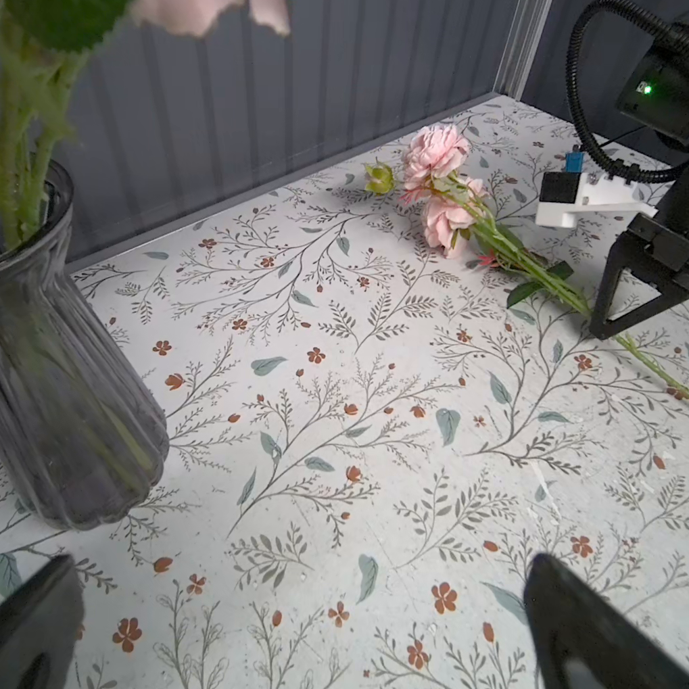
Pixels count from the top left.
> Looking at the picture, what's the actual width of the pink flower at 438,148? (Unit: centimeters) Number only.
6.7
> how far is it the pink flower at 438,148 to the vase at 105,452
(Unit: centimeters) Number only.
40.1
